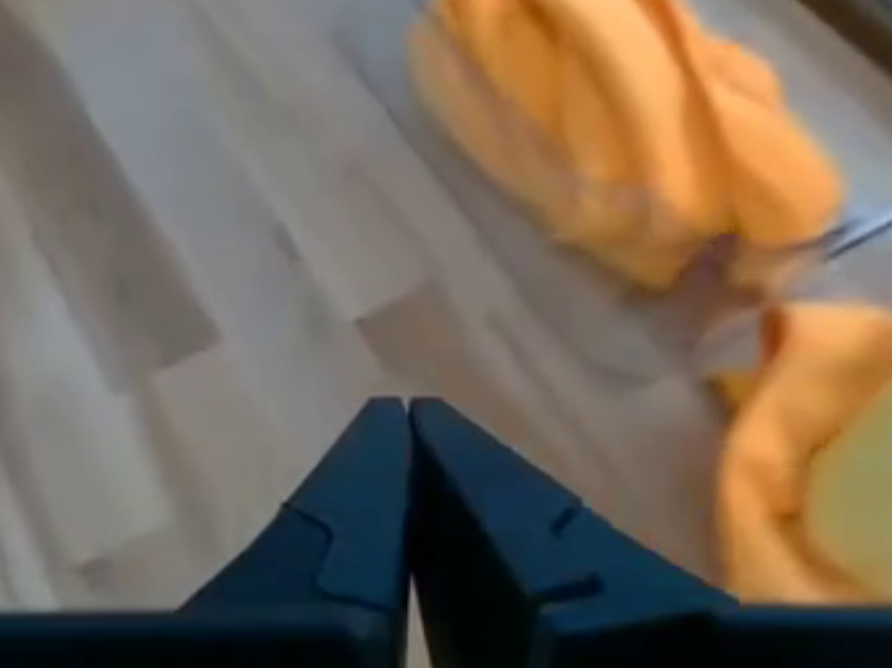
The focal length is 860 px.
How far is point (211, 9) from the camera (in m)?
0.40
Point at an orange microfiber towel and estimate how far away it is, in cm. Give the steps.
Position in the image: (619, 114)
Edges: (538, 212), (695, 21)
Apparent size = √((695 − 538)² + (212 − 21)²) = 247 px
Actual size ≈ 9.6 cm
Distance = focal length × actual size / apparent size = 860 × 9.6 / 247 = 33.4 cm
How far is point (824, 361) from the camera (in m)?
0.26
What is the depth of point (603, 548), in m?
0.07
